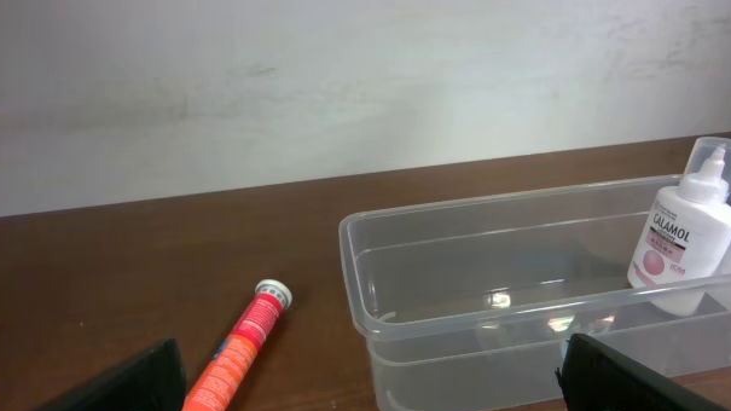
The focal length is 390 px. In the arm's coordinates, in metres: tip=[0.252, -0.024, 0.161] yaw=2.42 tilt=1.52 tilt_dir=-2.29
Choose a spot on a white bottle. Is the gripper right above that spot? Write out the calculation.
White bottle: pixel (691, 225)
Spot straight below the gripper: below the picture
Gap right in the picture ≈ 0.241 m
Gap up in the picture ≈ 0.194 m
Picture right, in the arm's axes = (cos(yaw), sin(yaw)) = (cos(2.42), sin(2.42)) = (-0.751, 0.661)
Picture up, in the arm's axes = (-sin(yaw), cos(yaw)) = (-0.661, -0.751)
Move = gap right × picture right + gap up × picture up = 0.241 × (-0.751, 0.661) + 0.194 × (-0.661, -0.751) = (-0.309, 0.014) m
Target = tip + move = (0.252, -0.024) + (-0.309, 0.014) = (-0.057, -0.010) m
Distance to move = √((-0.309)² + 0.014²) = 0.309 m
Lined up (within 0.02 m)? 0.309 ≥ 0.02, so no
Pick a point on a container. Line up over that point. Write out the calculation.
Container: pixel (485, 276)
Spot straight below the gripper: below the picture
Gap right in the picture ≈ 0.092 m
Gap up in the picture ≈ 0.224 m
Picture right, in the arm's axes = (cos(yaw), sin(yaw)) = (cos(2.42), sin(2.42)) = (-0.751, 0.661)
Picture up, in the arm's axes = (-sin(yaw), cos(yaw)) = (-0.661, -0.751)
Move = gap right × picture right + gap up × picture up = 0.092 × (-0.751, 0.661) + 0.224 × (-0.661, -0.751) = (-0.217, -0.107) m
Target = tip + move = (0.252, -0.024) + (-0.217, -0.107) = (0.035, -0.131) m
Distance to move = √((-0.217)² + (-0.107)²) = 0.242 m
Lined up to begin with (within 0.02 m)? 0.242 ≥ 0.02, so no
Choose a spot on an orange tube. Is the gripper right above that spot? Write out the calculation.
Orange tube: pixel (208, 399)
Spot straight below the gripper: below the picture
Gap right in the picture ≈ -0.119 m
Gap up in the picture ≈ 0.102 m
Picture right, in the arm's axes = (cos(yaw), sin(yaw)) = (cos(2.42), sin(2.42)) = (-0.751, 0.661)
Picture up, in the arm's axes = (-sin(yaw), cos(yaw)) = (-0.661, -0.751)
Move = gap right × picture right + gap up × picture up = -0.119 × (-0.751, 0.661) + 0.102 × (-0.661, -0.751) = (0.022, -0.155) m
Target = tip + move = (0.252, -0.024) + (0.022, -0.155) = (0.274, -0.179) m
Distance to move = √(0.022² + (-0.155)²) = 0.157 m
Lined up (within 0.02 m)? 0.157 ≥ 0.02, so no
